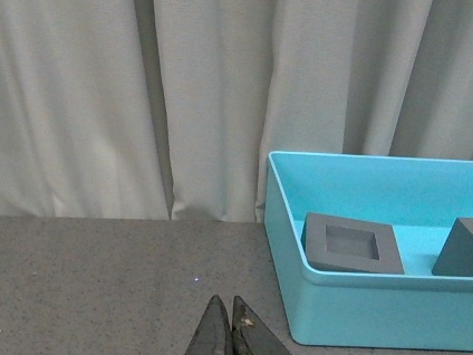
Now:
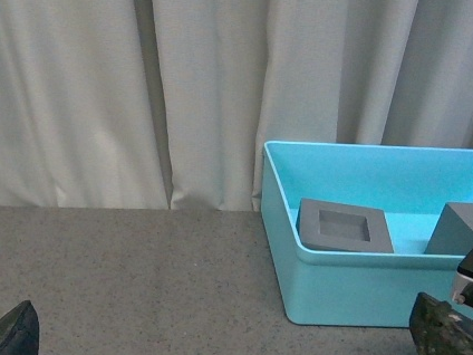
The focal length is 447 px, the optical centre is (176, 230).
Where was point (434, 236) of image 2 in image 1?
[444, 251]
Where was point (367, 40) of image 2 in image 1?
[376, 48]
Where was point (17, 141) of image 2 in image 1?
[13, 149]
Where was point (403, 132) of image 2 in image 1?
[412, 141]
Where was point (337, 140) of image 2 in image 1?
[344, 150]
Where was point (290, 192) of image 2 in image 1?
[295, 205]
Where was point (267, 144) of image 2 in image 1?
[271, 154]
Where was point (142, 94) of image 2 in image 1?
[142, 102]
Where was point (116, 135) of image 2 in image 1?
[116, 144]
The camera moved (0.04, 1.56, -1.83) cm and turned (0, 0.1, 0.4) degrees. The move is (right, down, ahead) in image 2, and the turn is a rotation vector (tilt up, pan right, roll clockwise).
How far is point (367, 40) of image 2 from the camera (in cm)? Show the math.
Same point in image 1: (376, 48)
Lens distortion: small
With the camera's turn undone = (376, 48) rotated by (0, -0.1, -0.4) degrees = (374, 47)
Disparity in x = 374 - 367 = 7 px, too small to triangulate
Estimated depth: about 53.6 cm
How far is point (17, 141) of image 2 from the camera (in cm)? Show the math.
Same point in image 1: (13, 149)
Lens distortion: small
With the camera's turn undone = (13, 149) rotated by (0, -0.1, -0.4) degrees = (12, 150)
Disparity in y = 150 - 141 = 9 px, too small to triangulate
Estimated depth: about 59.9 cm
